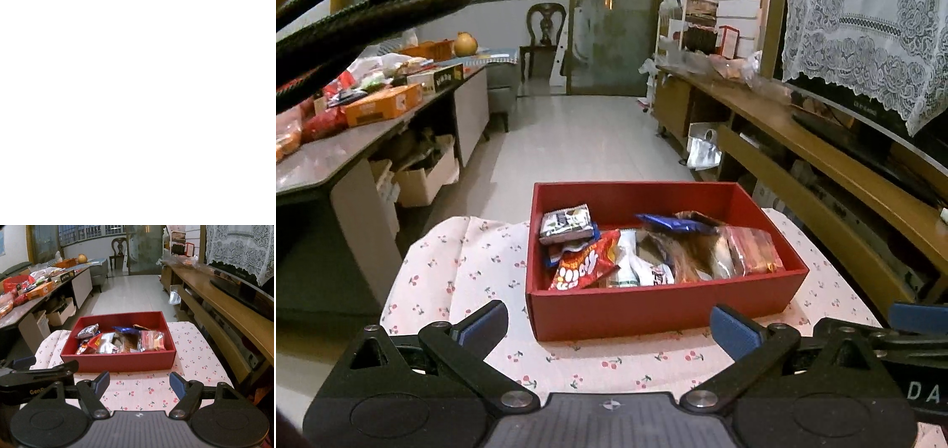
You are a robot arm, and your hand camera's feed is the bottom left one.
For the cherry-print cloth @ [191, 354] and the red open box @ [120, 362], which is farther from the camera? cherry-print cloth
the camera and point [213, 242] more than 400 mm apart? yes
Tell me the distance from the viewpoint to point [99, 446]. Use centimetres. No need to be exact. 3
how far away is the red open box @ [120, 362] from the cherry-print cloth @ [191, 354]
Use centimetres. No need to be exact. 21
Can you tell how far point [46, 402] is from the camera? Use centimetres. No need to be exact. 5
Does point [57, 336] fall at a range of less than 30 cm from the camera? no
